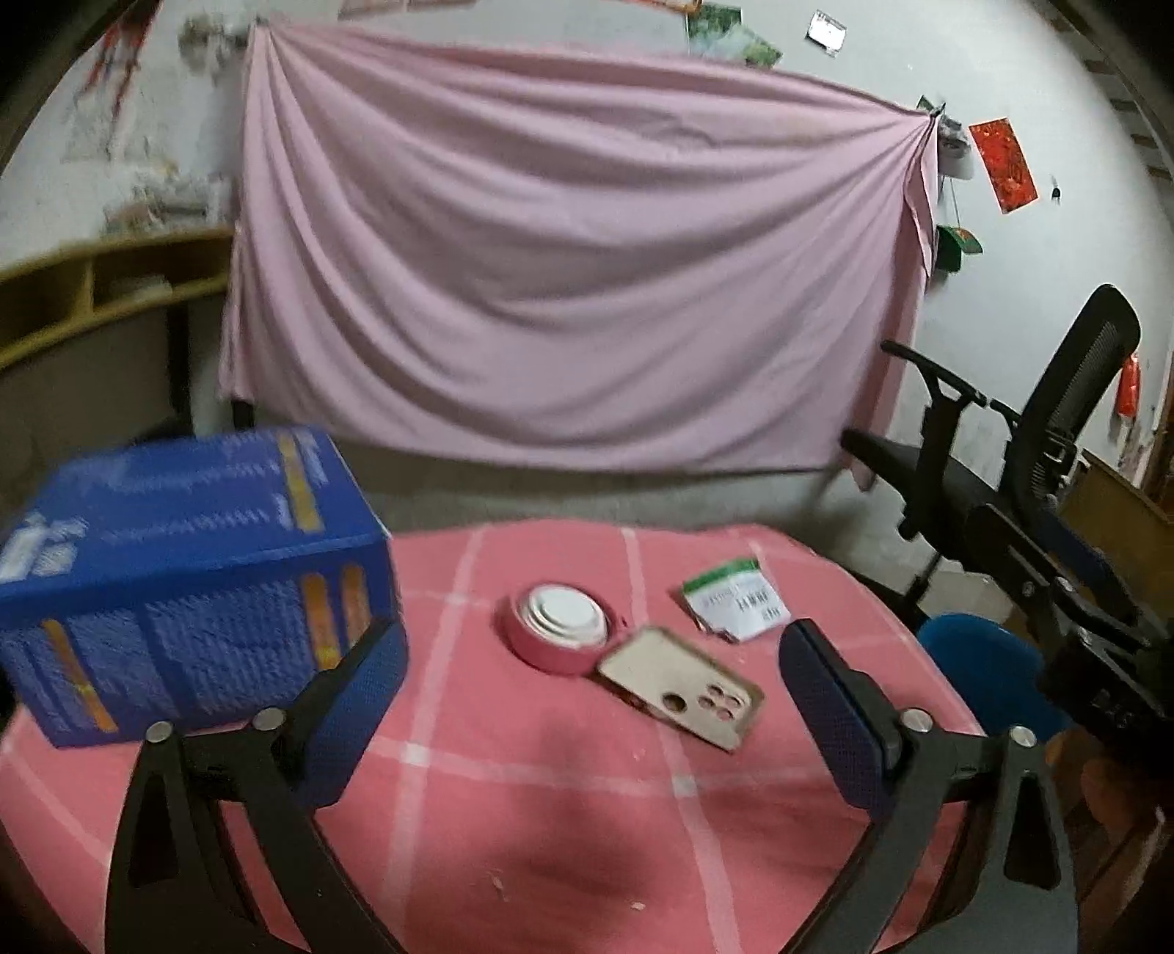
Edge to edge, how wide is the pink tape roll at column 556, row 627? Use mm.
The pink tape roll at column 556, row 627 has a width of 54 millimeters.
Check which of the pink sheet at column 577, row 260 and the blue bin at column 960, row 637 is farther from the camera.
When the pink sheet at column 577, row 260 and the blue bin at column 960, row 637 are compared by camera distance, the farther is the pink sheet.
